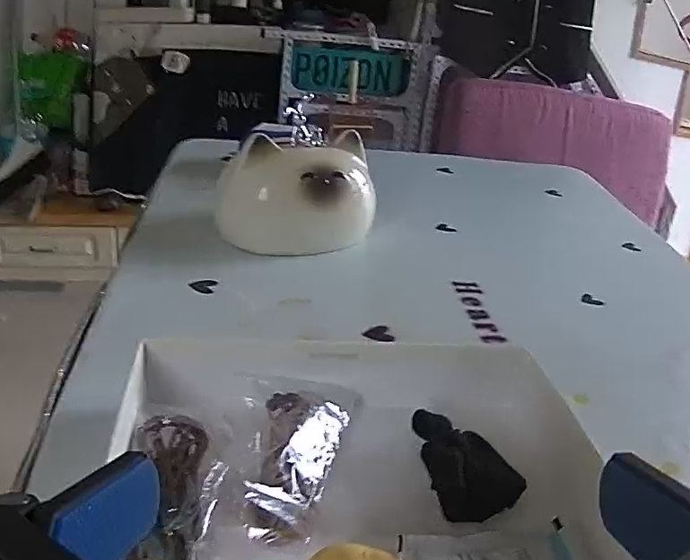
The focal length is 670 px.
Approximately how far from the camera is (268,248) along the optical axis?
2.289 ft

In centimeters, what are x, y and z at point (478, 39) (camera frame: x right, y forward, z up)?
(39.2, 188.7, 72.3)

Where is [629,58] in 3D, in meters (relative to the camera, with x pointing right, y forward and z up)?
(0.935, 2.000, 0.744)

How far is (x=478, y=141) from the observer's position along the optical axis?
1.890 metres

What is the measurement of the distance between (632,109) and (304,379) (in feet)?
5.938

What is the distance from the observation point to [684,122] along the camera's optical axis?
2.164m

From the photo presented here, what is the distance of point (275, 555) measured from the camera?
1.116ft

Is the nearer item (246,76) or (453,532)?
(453,532)

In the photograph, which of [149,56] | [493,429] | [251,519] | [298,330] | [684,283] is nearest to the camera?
[251,519]

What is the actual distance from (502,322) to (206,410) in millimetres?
304

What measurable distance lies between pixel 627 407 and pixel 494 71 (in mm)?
1630

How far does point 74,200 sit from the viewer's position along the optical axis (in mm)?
2135

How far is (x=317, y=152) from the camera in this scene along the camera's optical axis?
698 mm

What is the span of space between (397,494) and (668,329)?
398mm

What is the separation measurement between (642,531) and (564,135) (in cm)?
195.3

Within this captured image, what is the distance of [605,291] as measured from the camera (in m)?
0.705

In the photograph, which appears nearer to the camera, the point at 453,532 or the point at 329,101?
the point at 453,532

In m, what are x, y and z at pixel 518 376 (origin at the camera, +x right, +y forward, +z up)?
(0.126, 0.476, -0.070)

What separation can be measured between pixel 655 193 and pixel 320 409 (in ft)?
6.189

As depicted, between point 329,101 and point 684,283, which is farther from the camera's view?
point 329,101

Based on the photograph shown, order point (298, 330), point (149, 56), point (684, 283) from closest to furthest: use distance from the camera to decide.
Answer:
point (298, 330)
point (684, 283)
point (149, 56)

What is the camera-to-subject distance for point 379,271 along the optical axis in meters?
0.694

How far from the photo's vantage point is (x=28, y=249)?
2.046 m
